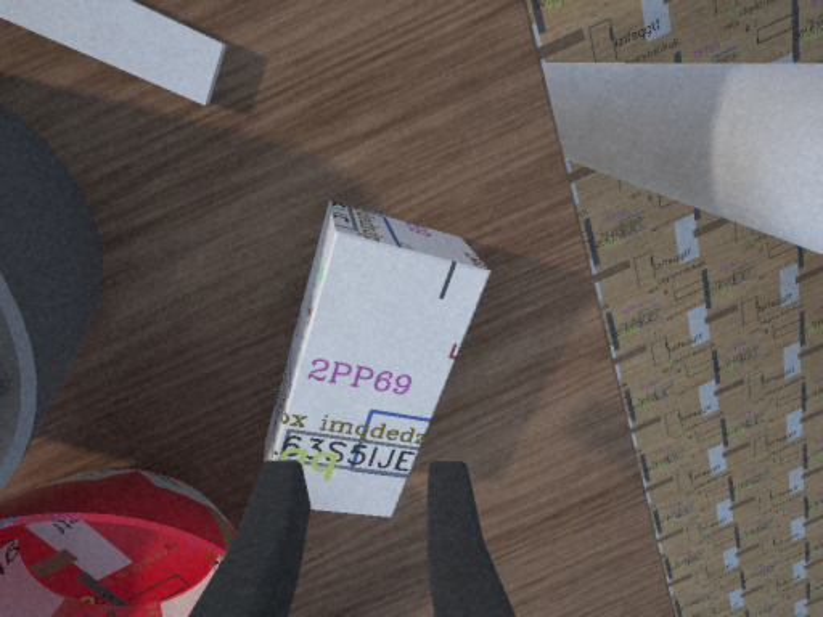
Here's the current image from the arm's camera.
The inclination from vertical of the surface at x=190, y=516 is 24 deg.
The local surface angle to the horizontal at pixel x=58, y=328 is 84 deg.
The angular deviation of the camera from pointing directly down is 27 deg.
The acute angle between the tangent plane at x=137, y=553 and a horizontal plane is 0 deg.
